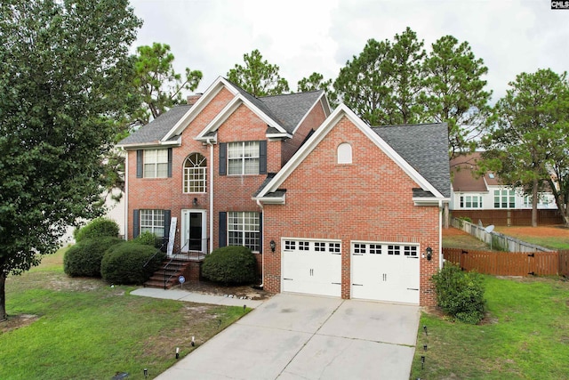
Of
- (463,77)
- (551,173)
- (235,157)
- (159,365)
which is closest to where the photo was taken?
(159,365)

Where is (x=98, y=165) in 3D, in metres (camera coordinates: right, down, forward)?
(-6.34, -0.82, 13.04)

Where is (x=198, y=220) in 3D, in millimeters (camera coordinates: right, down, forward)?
(-4187, 1475, 18703)

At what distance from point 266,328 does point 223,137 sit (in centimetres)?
949

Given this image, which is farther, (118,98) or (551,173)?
(551,173)

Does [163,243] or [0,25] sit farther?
[163,243]

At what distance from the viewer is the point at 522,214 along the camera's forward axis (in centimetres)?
3906

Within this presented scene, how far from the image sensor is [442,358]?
8.90m

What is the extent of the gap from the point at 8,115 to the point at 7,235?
11.1 ft

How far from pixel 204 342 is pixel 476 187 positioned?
42.4 meters

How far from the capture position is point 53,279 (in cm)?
1761

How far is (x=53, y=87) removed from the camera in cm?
1161

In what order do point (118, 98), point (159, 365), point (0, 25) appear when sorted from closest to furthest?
point (159, 365) → point (0, 25) → point (118, 98)

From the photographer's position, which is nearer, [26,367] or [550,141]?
[26,367]

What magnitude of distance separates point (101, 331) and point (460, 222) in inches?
1256

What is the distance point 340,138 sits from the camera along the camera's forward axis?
13898mm

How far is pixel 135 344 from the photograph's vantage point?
9.92 meters

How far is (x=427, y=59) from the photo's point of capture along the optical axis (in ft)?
110

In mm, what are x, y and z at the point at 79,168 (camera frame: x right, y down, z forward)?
(-6476, -674, 12109)

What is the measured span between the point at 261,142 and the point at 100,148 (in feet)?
22.1

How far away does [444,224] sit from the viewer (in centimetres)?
3528

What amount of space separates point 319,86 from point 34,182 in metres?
31.0

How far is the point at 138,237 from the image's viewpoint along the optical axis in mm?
19547
